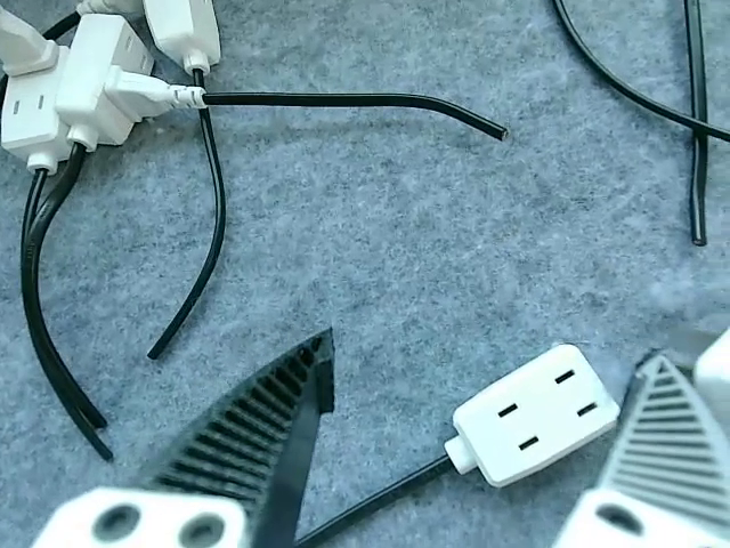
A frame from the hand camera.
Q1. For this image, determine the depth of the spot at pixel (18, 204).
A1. The spot at pixel (18, 204) sits about 0.235 meters away.

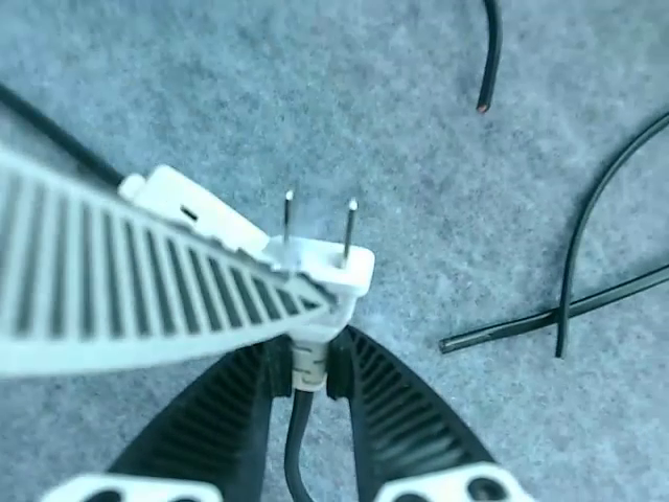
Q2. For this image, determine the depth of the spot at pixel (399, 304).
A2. The spot at pixel (399, 304) sits about 0.169 meters away.

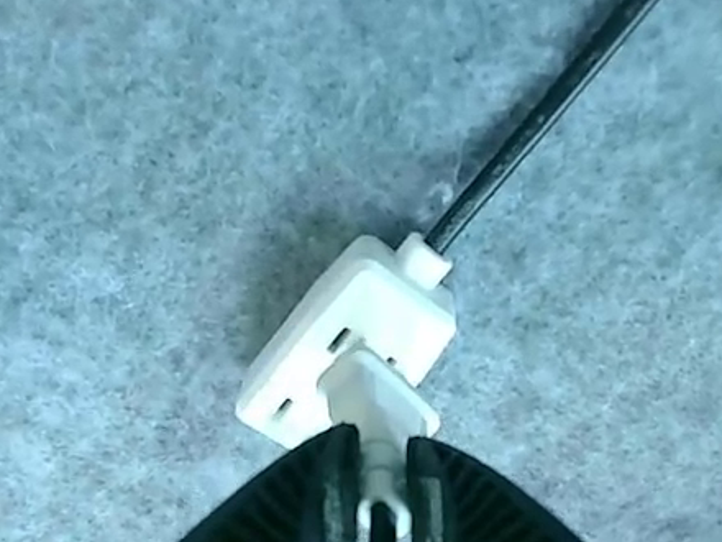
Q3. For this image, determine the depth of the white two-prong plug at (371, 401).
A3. The white two-prong plug at (371, 401) sits about 0.136 meters away.

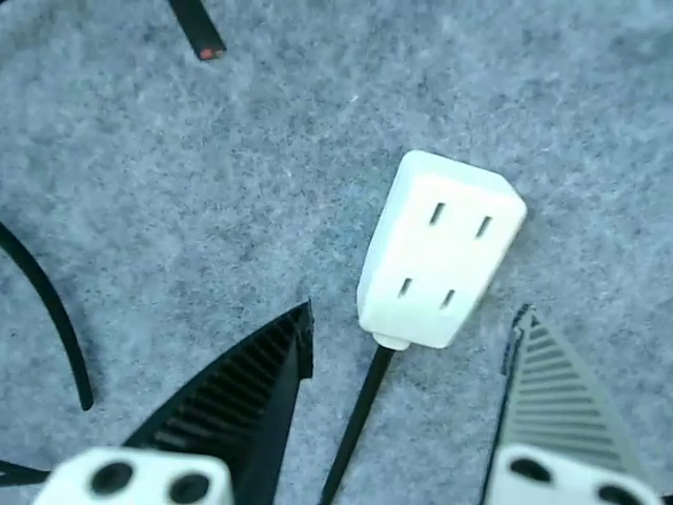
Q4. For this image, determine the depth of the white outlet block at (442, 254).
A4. The white outlet block at (442, 254) sits about 0.116 meters away.

